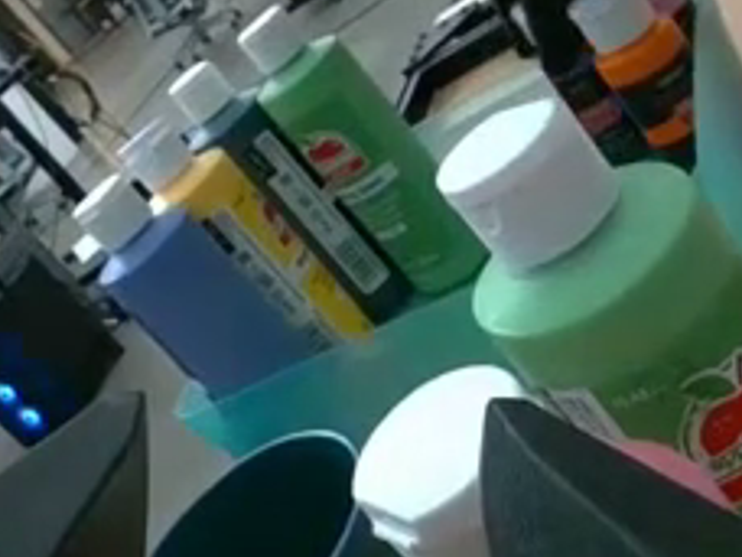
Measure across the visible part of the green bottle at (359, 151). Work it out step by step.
Real span: about 4.9 cm
Endpoints: (322, 182), (401, 118)
Span in pixels = sqrt((401 - 322)^2 + (182 - 118)^2) = 102 px
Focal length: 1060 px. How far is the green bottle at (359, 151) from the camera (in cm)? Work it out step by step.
Distance = focal length * real span / span in pixels = 1060 * 4.9 / 102 = 50.9 cm
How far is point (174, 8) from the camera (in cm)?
503.1
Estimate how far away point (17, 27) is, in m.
4.752
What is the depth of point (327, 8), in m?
5.003
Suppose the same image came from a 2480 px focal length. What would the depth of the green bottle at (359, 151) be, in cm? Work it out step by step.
Distance = focal length * real span / span in pixels = 2480 * 4.9 / 102 = 119.1 cm
